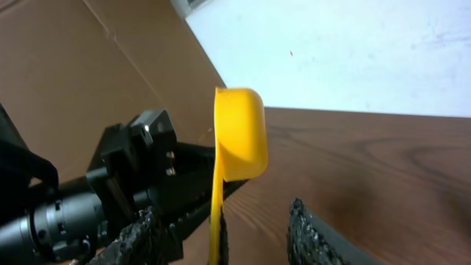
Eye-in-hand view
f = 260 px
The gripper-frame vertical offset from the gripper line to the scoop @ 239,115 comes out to 2 cm up.
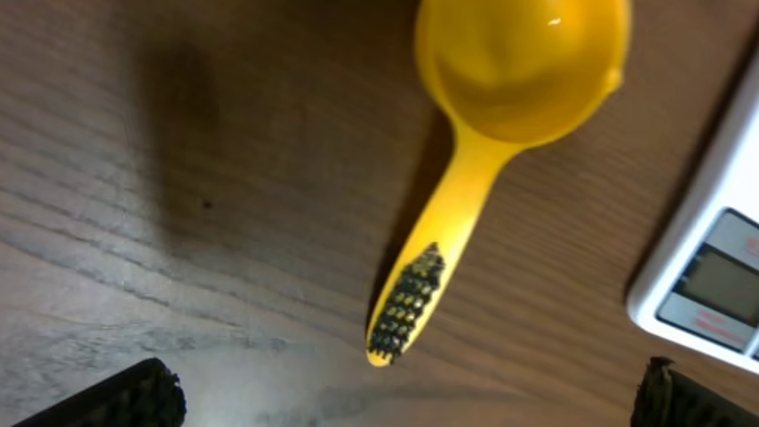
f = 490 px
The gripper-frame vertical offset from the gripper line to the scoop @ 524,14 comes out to 6 cm up.
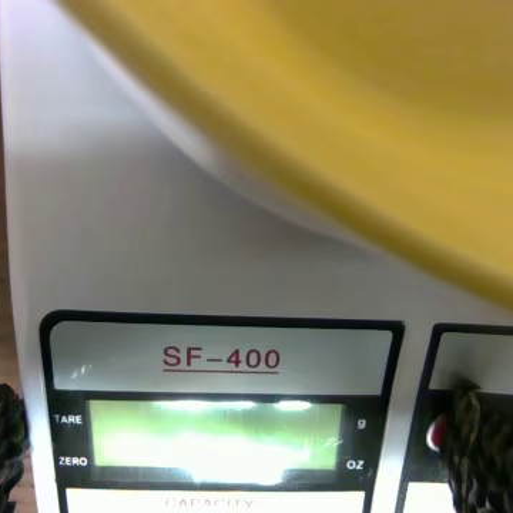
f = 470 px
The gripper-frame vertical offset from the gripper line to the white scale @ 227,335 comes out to 2 cm up.
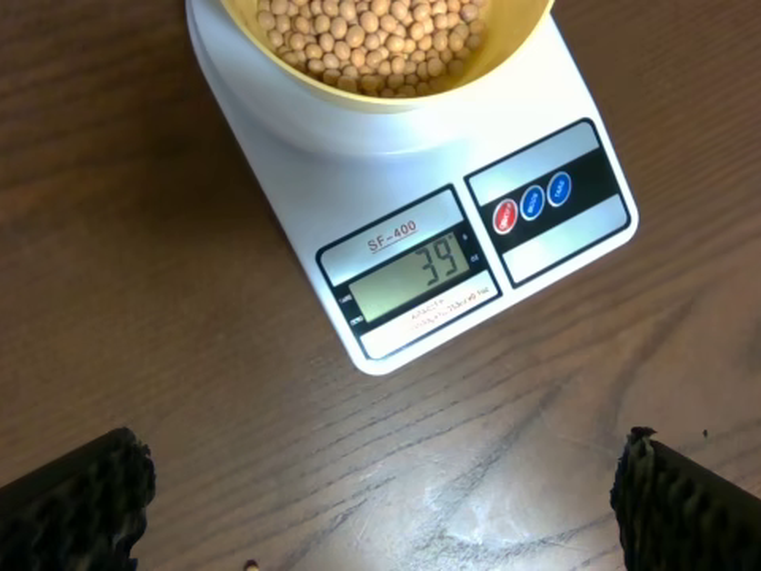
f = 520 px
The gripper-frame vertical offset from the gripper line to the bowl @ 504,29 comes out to 7 cm up.
